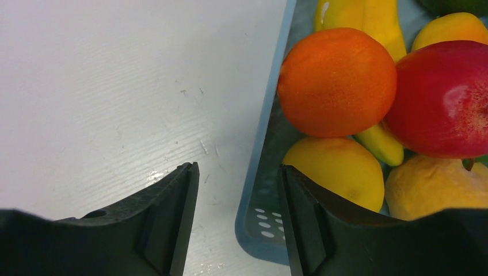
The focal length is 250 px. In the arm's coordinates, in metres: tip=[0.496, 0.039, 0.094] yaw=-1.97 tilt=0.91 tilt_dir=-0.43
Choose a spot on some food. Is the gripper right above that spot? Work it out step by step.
Food: at (331, 159)
Going straight down, the gripper lands at: (234, 160)
Gap right in the picture ≈ 0.063 m
Gap up in the picture ≈ 0.005 m
Picture right, in the arm's axes = (cos(yaw), sin(yaw)) = (cos(-1.97), sin(-1.97)) = (-0.389, -0.921)
Picture up, in the arm's axes = (-sin(yaw), cos(yaw)) = (0.921, -0.389)
Move = gap right × picture right + gap up × picture up = 0.063 × (-0.389, -0.921) + 0.005 × (0.921, -0.389) = (-0.020, -0.060) m
Target = tip + move = (0.496, 0.039) + (-0.020, -0.060) = (0.476, -0.021) m
Length of the move = √((-0.020)² + (-0.060)²) = 0.063 m
Lined up (within 0.02 m)? 0.063 ≥ 0.02, so no
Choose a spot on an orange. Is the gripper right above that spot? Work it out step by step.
Orange: at (338, 73)
Going straight down, the gripper lands at: (234, 160)
Gap right in the picture ≈ 0.055 m
Gap up in the picture ≈ 0.054 m
Picture right, in the arm's axes = (cos(yaw), sin(yaw)) = (cos(-1.97), sin(-1.97)) = (-0.389, -0.921)
Picture up, in the arm's axes = (-sin(yaw), cos(yaw)) = (0.921, -0.389)
Move = gap right × picture right + gap up × picture up = 0.055 × (-0.389, -0.921) + 0.054 × (0.921, -0.389) = (0.028, -0.072) m
Target = tip + move = (0.496, 0.039) + (0.028, -0.072) = (0.524, -0.033) m
Length of the move = √(0.028² + (-0.072)²) = 0.077 m
Lined up (within 0.02 m)? 0.077 ≥ 0.02, so no
